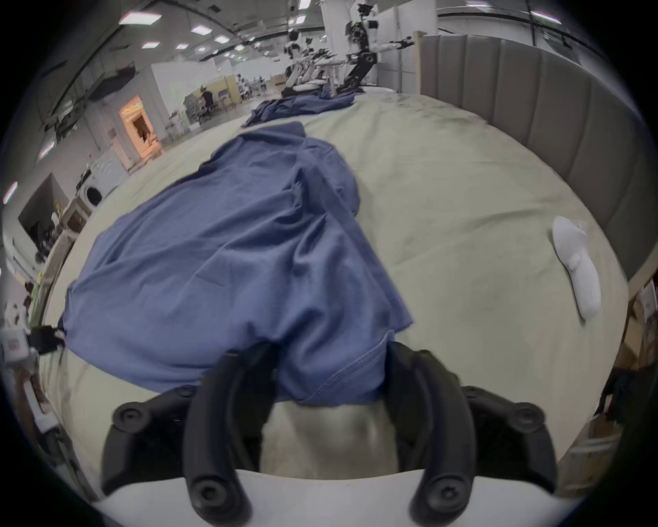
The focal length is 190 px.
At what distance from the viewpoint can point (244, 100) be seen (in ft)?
14.129

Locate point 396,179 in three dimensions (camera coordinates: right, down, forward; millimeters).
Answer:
(77, -96, 201)

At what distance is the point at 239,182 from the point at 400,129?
307mm

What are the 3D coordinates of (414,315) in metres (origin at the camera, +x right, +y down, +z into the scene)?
(0.055, 0.033, 0.115)

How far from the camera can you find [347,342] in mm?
108

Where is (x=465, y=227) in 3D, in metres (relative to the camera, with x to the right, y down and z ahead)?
(0.128, -0.034, 0.151)

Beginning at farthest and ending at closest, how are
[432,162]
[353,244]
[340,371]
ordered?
[432,162] > [353,244] > [340,371]

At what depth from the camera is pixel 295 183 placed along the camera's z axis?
0.195m

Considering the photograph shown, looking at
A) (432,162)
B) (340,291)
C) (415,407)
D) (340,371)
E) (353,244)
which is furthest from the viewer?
(432,162)

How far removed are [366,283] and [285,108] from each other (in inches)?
22.98

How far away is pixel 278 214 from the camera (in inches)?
6.58

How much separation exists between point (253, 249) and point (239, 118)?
811 mm

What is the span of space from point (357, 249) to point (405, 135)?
0.281 meters

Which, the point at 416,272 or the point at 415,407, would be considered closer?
the point at 415,407

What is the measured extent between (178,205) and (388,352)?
323 millimetres

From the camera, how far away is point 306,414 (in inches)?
3.45

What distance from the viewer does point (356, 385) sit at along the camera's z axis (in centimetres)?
9.2

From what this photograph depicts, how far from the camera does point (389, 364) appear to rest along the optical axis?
0.298 ft

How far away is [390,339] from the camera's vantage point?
0.107 meters

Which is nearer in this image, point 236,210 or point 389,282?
point 389,282

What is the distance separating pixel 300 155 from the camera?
0.230 metres

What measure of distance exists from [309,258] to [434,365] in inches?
4.05

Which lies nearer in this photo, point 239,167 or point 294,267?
point 294,267
